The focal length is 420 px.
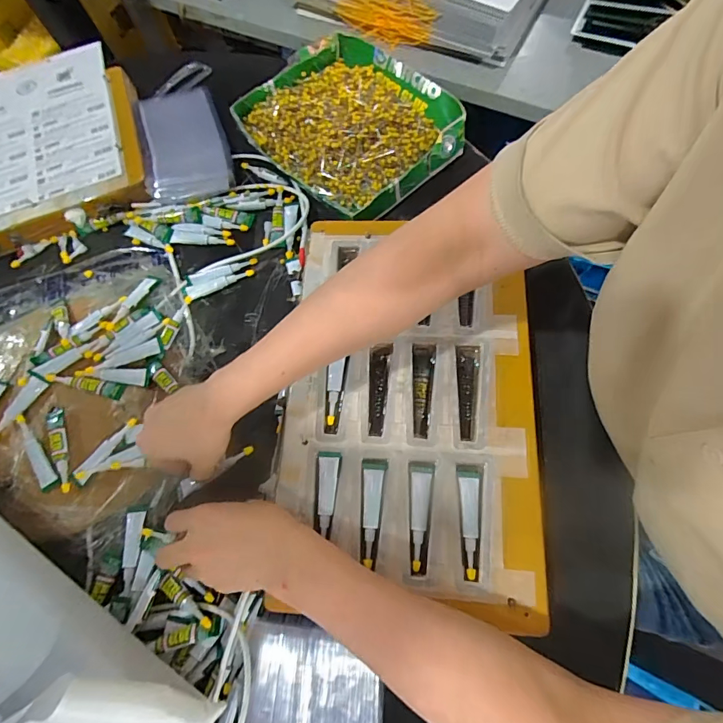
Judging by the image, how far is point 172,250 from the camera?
50.6 cm

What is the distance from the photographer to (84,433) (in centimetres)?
43.1

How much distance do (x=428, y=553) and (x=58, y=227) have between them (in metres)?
0.574

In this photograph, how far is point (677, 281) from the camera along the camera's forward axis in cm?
22.4

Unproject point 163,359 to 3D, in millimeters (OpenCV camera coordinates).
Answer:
(-215, -2, 451)

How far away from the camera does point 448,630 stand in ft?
0.841

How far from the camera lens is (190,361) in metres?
0.456

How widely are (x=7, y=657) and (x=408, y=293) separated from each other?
0.387 m

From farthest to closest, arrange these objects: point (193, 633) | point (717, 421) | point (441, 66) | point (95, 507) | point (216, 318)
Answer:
point (441, 66) → point (216, 318) → point (95, 507) → point (193, 633) → point (717, 421)

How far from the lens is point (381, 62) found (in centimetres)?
55.6

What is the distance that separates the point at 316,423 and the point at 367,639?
0.178 meters

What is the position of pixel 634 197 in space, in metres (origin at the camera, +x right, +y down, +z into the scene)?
(0.133, -0.080, 0.203)

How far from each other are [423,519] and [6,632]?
32.8 cm

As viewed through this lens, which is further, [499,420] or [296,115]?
[296,115]

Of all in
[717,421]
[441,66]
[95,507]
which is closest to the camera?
[717,421]

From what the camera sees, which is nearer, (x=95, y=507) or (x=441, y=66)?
(x=95, y=507)

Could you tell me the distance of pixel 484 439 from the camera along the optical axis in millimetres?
366

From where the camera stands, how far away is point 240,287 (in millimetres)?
488

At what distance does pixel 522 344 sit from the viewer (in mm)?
394

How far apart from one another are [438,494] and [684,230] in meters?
0.253

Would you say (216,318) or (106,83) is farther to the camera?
(106,83)

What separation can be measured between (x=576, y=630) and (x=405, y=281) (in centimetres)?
31.9

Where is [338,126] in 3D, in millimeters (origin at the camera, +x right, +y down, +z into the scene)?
(-28, -296, 524)
